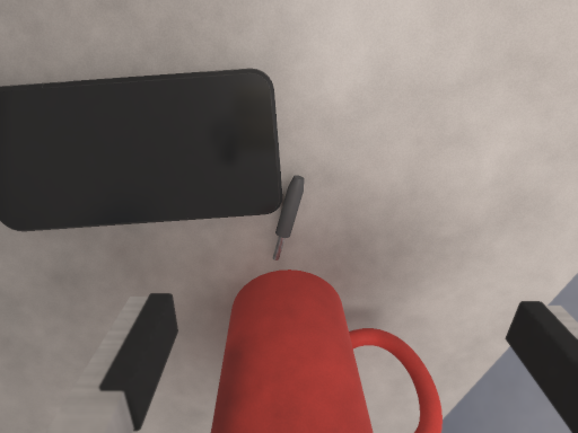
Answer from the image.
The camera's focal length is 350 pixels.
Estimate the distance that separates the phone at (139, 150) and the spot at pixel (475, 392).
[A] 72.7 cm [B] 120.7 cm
A

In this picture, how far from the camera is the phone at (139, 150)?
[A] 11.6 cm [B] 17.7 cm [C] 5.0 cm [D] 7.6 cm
B

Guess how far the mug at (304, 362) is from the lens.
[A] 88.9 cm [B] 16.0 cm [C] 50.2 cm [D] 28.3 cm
B

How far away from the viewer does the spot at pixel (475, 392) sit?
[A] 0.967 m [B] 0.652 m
B

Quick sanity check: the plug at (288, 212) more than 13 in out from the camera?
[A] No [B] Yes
A

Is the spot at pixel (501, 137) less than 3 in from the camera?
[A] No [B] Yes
A

